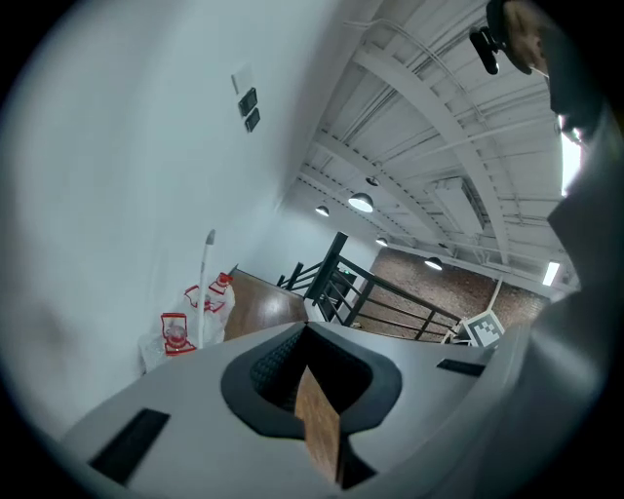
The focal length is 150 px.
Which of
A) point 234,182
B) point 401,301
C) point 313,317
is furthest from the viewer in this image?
point 401,301

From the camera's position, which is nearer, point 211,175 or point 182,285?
point 211,175

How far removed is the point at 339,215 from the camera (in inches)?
217.01

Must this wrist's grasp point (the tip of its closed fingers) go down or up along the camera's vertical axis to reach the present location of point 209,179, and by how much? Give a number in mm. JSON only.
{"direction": "up", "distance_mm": 313}

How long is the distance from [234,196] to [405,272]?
6.201 meters

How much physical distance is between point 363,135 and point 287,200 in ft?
11.160

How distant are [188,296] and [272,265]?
461.9 cm

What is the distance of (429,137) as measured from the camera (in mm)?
1418

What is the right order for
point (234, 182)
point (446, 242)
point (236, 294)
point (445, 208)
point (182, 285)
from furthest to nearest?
point (446, 242)
point (445, 208)
point (236, 294)
point (234, 182)
point (182, 285)

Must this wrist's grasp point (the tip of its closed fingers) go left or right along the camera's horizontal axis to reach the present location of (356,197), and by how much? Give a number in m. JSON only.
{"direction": "right", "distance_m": 0.809}

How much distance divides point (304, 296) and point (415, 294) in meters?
4.470

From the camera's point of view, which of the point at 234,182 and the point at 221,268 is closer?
the point at 234,182

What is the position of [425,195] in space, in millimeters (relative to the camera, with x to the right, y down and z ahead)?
(2508, -1070, 2631)

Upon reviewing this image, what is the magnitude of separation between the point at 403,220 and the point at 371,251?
6.819ft

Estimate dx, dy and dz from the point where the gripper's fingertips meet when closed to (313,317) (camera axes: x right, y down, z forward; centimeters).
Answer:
(3.6, 92.5, 174.3)

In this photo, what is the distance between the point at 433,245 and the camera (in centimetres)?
433.0

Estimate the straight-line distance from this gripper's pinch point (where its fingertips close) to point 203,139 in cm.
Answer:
55.4

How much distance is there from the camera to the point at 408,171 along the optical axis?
2.308m

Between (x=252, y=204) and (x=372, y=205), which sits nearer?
(x=252, y=204)

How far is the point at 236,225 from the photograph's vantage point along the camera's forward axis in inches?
47.95

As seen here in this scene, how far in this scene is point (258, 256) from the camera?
16.368ft

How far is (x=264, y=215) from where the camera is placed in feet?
8.852

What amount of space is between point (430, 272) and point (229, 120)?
244.01 inches

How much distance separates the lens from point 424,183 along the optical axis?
2329mm

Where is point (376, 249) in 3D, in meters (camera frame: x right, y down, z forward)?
(2.908, 0.197, 6.090)

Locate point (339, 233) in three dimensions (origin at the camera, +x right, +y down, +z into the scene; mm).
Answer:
(464, -175, 2274)

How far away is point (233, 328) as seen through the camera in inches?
43.26
